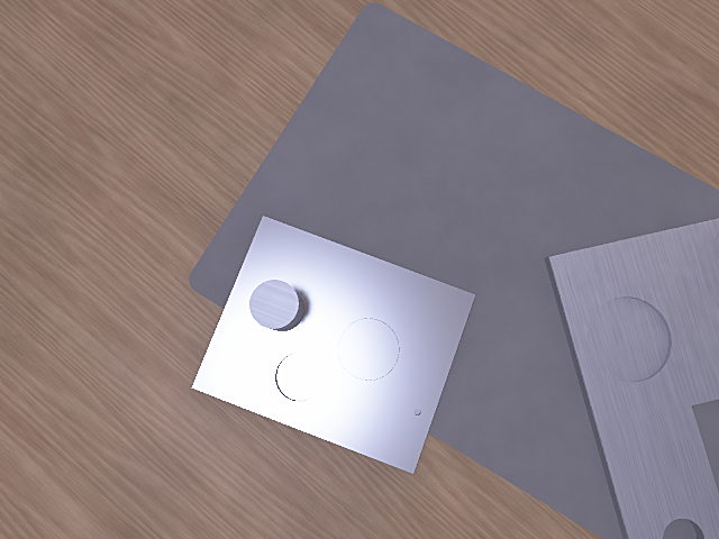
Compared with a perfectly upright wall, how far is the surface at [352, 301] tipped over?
~90 deg.
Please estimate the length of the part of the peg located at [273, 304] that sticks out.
~0.04 metres.
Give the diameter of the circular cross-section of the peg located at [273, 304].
~0.03 metres.
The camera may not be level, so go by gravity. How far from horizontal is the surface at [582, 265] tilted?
~0 deg.
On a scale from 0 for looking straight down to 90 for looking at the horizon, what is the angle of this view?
~9 deg.
